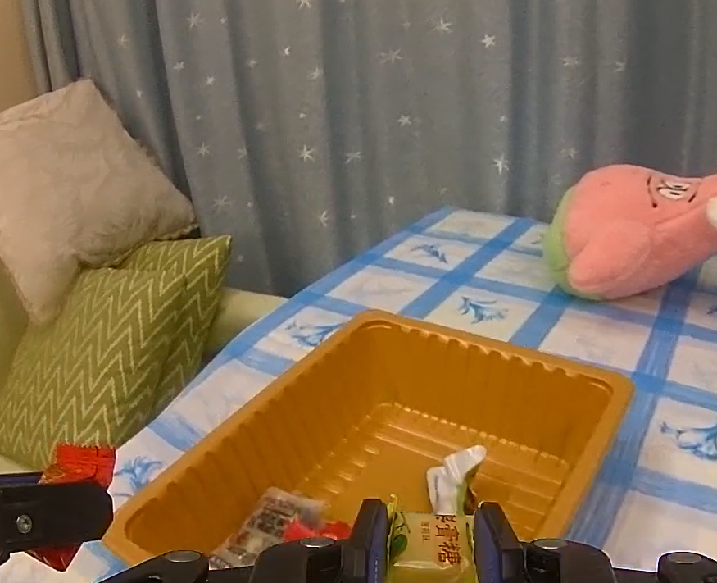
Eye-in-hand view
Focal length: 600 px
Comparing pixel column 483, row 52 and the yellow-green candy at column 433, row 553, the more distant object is pixel column 483, row 52.
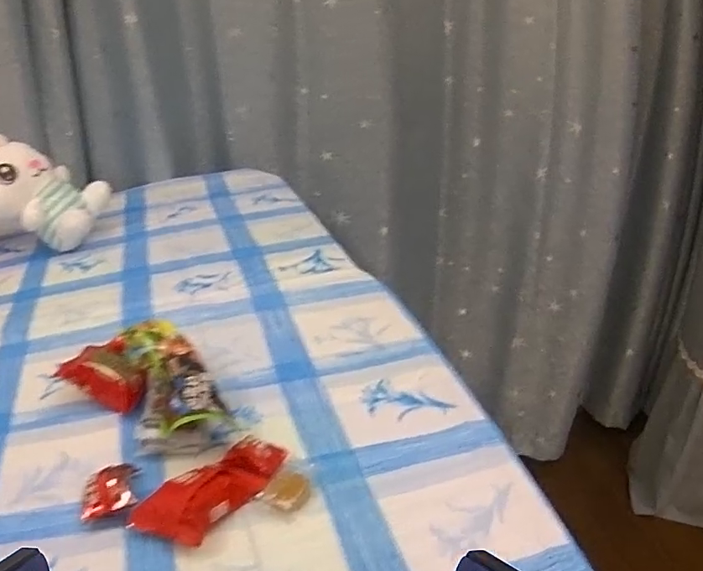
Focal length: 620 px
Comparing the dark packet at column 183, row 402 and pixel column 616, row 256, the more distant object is pixel column 616, row 256.
